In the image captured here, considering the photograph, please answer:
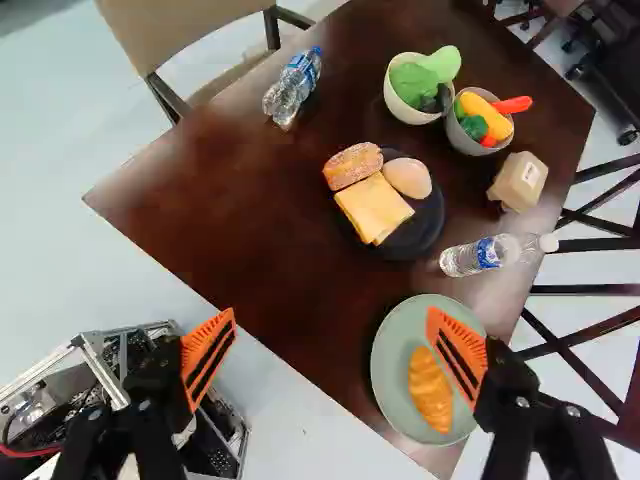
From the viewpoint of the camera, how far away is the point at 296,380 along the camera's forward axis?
1.060m

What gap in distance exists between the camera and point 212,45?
1.269 metres

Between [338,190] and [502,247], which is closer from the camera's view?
[502,247]

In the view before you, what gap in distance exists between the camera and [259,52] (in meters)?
0.801

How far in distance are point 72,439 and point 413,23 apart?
3.090ft

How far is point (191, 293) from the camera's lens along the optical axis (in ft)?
3.379

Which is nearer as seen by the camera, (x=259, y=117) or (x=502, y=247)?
(x=502, y=247)

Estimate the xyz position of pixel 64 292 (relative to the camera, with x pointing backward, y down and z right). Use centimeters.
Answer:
(-93.0, 15.7, -106.2)

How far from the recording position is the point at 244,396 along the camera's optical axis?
1.006 metres

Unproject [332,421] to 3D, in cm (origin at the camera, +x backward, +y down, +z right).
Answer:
(-106.1, 75.0, 1.2)

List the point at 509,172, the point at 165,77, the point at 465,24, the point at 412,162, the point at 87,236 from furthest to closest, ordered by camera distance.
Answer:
the point at 165,77 > the point at 87,236 > the point at 465,24 > the point at 509,172 > the point at 412,162

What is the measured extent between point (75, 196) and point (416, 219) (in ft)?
4.528

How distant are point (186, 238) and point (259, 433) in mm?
979

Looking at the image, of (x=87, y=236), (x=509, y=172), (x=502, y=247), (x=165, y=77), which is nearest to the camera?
(x=502, y=247)

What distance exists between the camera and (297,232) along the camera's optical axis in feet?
1.471

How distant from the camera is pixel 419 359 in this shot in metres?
0.426

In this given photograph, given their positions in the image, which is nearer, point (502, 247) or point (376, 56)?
point (502, 247)

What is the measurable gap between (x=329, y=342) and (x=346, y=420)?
2.917ft

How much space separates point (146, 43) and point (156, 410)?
0.774m

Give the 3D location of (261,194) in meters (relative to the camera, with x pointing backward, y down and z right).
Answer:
(-0.446, -0.108, -0.127)

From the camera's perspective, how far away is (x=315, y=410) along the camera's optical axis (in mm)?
1055

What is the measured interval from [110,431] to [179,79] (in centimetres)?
160.7

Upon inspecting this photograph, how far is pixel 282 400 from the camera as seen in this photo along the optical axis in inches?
40.68
